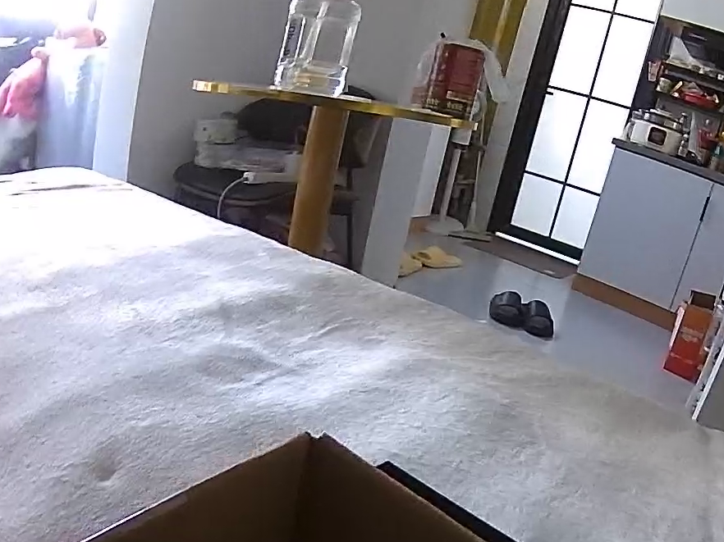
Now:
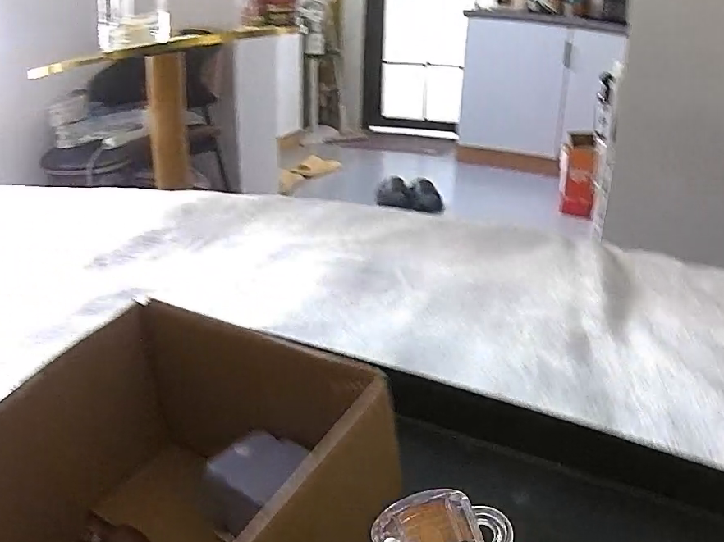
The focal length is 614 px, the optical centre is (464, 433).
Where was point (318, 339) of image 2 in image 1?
[453, 490]
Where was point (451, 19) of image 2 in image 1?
[599, 144]
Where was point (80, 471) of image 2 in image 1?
out of view
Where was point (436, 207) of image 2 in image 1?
[546, 334]
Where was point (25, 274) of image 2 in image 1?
[142, 298]
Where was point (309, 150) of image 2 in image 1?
[432, 239]
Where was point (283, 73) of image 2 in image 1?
[431, 157]
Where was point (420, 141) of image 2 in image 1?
[541, 258]
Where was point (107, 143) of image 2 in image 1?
[247, 177]
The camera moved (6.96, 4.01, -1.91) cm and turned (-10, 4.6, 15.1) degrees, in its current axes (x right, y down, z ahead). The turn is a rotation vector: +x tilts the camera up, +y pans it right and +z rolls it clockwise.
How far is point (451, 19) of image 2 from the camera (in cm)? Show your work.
Same point in image 1: (599, 144)
Lens distortion: too large to triangulate
Estimated depth ≈ 259.9 cm
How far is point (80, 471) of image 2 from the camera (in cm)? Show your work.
Same point in image 1: out of view, so can't triangulate
Estimated depth ≈ 26.0 cm
